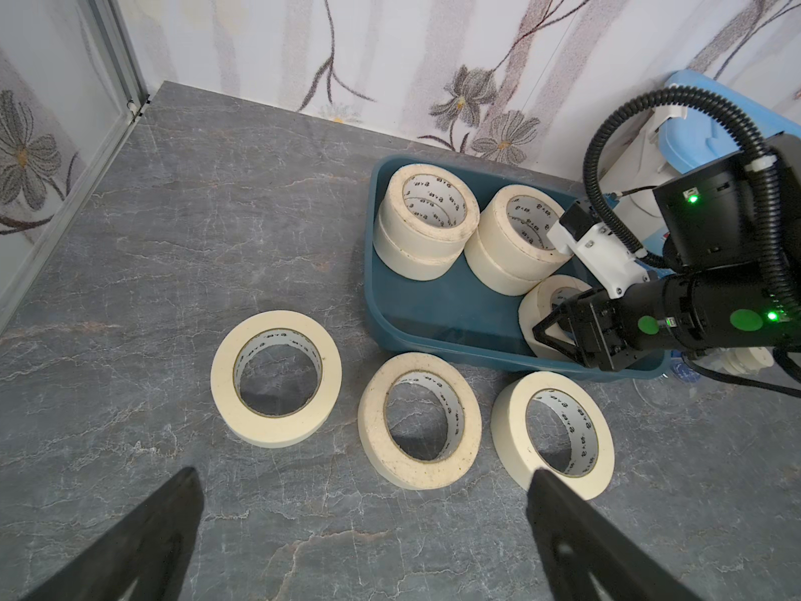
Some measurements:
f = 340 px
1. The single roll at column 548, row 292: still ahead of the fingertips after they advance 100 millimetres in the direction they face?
Yes
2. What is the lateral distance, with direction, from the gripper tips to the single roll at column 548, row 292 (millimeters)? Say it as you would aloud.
Two hundred twenty-nine millimetres to the right
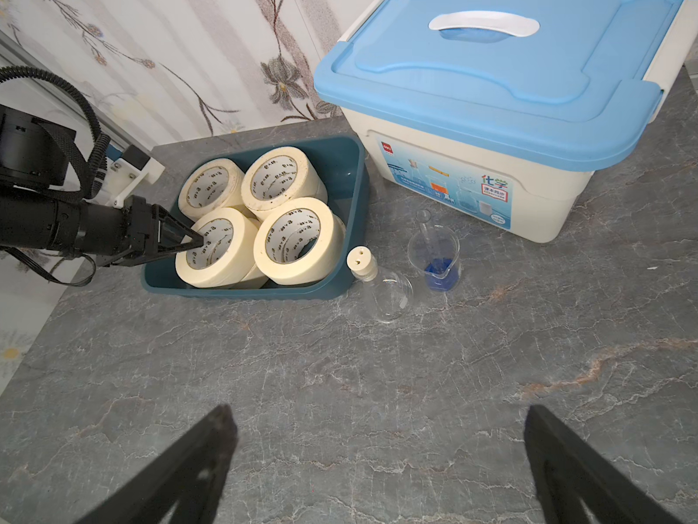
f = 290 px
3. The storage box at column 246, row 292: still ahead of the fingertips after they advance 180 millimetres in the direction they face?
Yes
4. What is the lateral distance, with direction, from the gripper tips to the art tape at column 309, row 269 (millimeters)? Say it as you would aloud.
Eighty-seven millimetres to the left
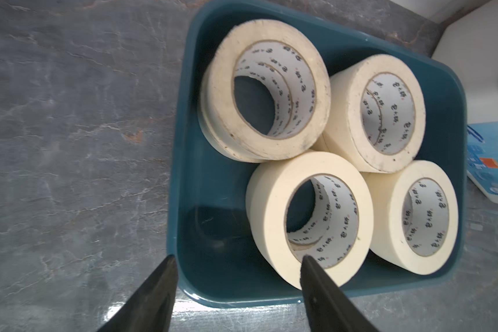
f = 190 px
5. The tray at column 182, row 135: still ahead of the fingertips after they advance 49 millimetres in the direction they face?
Yes
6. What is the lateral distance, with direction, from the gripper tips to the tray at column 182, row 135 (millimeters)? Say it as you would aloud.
Forty-two millimetres to the left
